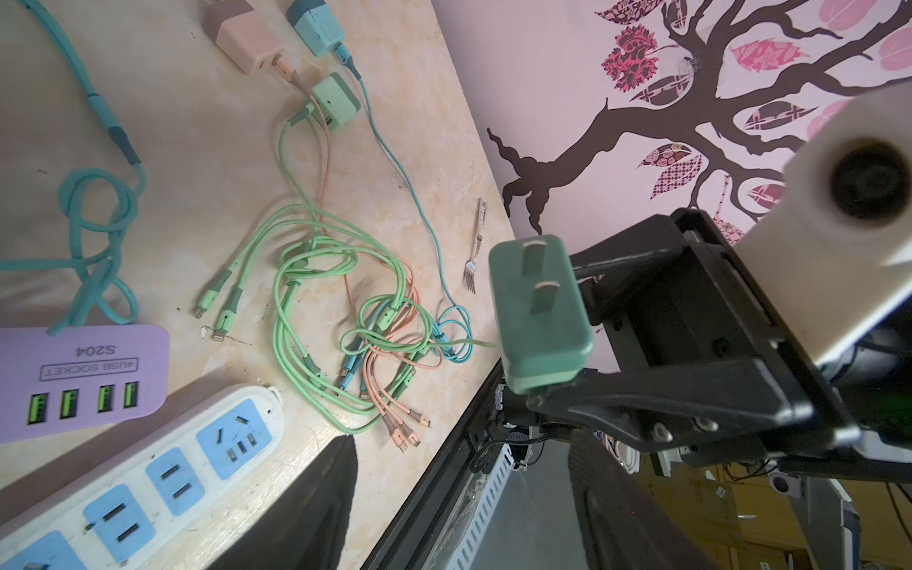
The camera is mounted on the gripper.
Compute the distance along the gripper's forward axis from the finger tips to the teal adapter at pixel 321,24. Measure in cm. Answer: 35.3 centimetres
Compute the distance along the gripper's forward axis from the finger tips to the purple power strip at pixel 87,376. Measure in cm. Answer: 6.6 centimetres
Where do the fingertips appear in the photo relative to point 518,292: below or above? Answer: below
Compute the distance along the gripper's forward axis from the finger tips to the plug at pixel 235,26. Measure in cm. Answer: 26.3 centimetres
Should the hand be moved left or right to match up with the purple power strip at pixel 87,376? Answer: left
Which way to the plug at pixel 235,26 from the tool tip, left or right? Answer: left
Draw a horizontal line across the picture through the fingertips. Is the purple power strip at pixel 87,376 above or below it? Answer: above
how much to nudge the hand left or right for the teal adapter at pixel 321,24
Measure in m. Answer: 0.144 metres to the left
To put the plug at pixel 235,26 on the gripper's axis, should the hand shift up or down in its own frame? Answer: up
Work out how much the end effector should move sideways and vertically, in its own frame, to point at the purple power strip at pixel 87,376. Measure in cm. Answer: 19.3 centimetres to the left and 3.3 centimetres down
